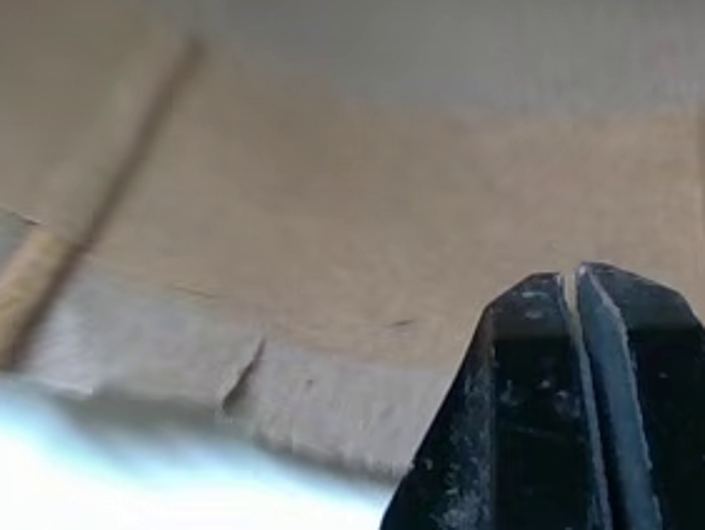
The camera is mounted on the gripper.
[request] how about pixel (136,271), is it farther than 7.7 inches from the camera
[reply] no
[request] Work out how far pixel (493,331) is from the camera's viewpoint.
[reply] ~3 inches
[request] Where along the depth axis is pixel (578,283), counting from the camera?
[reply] ~3 inches
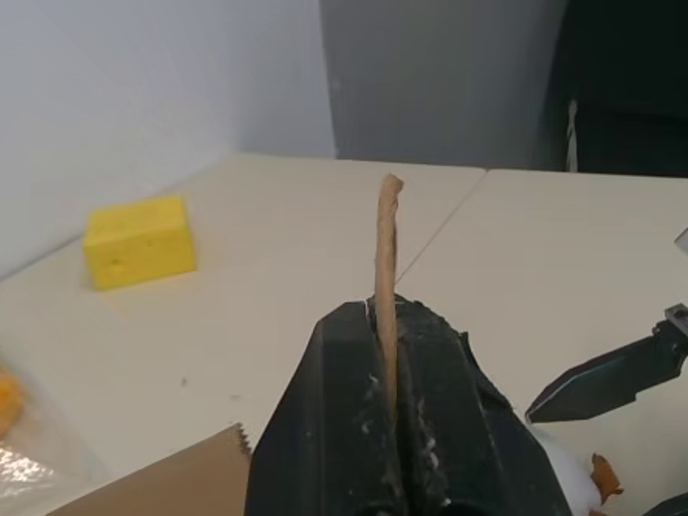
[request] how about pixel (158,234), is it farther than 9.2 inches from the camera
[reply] yes
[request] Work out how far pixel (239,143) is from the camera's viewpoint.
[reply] ~37 inches
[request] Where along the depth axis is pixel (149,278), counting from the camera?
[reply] ~23 inches
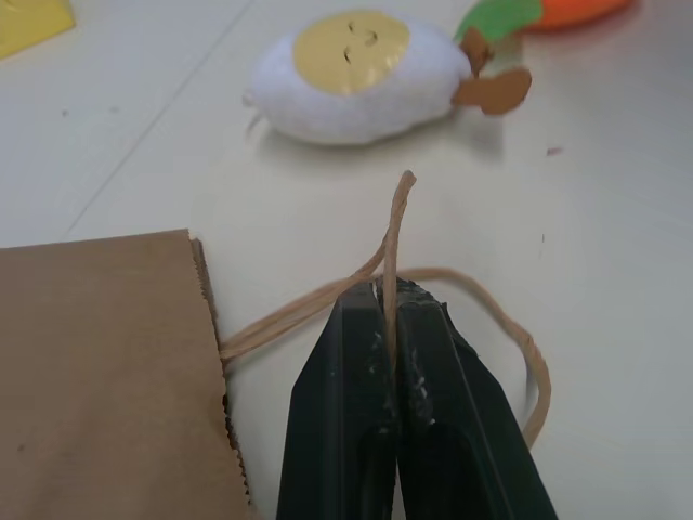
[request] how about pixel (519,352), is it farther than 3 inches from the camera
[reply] yes
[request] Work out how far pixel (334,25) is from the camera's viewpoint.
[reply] ~7 inches
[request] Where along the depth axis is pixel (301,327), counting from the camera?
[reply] ~6 inches
